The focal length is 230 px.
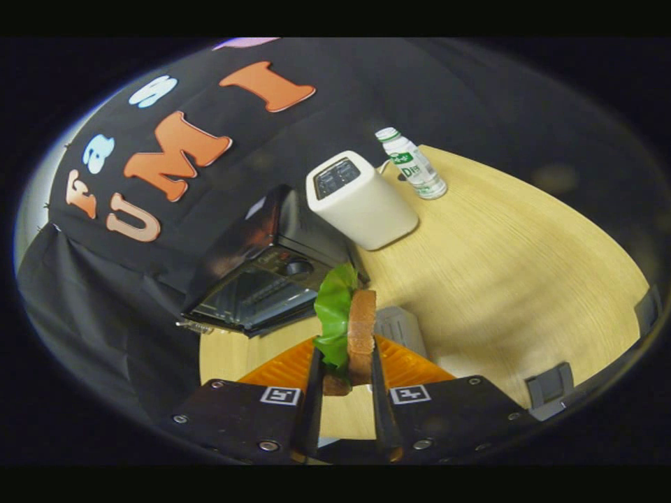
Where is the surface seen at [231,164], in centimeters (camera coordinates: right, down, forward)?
(-35.7, -34.3, 67.5)

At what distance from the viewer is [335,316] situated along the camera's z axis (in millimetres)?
129

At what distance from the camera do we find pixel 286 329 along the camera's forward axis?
1.457 feet

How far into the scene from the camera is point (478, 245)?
0.28 m

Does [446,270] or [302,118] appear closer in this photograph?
[446,270]

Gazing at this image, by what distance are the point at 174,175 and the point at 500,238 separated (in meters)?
0.96

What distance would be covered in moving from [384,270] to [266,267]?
190mm

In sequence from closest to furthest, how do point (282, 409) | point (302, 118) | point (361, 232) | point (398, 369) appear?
point (282, 409)
point (398, 369)
point (361, 232)
point (302, 118)

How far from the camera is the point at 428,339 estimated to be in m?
0.25

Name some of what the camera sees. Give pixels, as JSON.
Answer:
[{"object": "toaster oven", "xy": [257, 280]}]

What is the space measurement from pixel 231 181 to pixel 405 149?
0.64 m

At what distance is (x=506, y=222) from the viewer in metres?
0.27

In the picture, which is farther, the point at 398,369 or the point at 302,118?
the point at 302,118

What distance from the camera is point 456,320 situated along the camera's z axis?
0.24m

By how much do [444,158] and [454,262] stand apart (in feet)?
1.04

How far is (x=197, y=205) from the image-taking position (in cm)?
77.3

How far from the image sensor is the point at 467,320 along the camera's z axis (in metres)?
0.23

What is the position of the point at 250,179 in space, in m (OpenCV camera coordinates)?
(-0.301, -0.294, 0.735)
